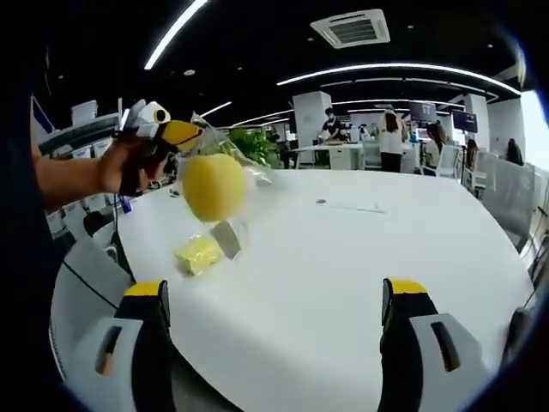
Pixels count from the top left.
Depth comparison of the round yellow silicone block at pixel column 214, row 185 and point column 125, row 158: the farther is point column 125, row 158.
From where the picture was taken, the white table at pixel column 360, row 257 is about 321mm away.
The vector from the white table at pixel column 360, row 257 to the round yellow silicone block at pixel column 214, row 185 has a length of 305mm.
The camera's distance to point column 199, row 202 comes out to 165mm.
Measured from the camera, point column 304, row 136 is 5427mm away.
Of the pair point column 364, row 123 and point column 208, row 316, the one farther out is point column 364, row 123.
The camera is separated from point column 232, row 192 by 170mm.
Along the camera's viewing axis, point column 266, row 142 is 869mm out.
